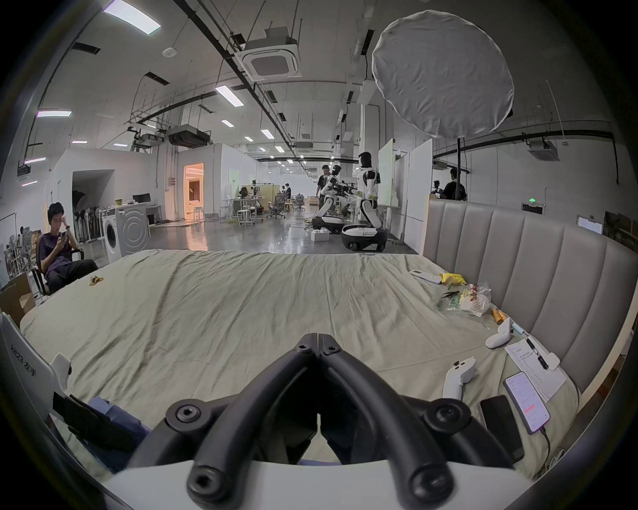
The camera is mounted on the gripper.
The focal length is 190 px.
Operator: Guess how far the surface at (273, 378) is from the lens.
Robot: about 6.4 cm
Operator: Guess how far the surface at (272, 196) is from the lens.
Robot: about 632.7 cm
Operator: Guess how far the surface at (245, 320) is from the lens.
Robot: about 44.2 cm
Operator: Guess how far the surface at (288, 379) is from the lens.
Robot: about 6.7 cm
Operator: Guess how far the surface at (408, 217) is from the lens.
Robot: about 302.5 cm
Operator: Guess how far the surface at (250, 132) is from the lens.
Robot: about 621.6 cm
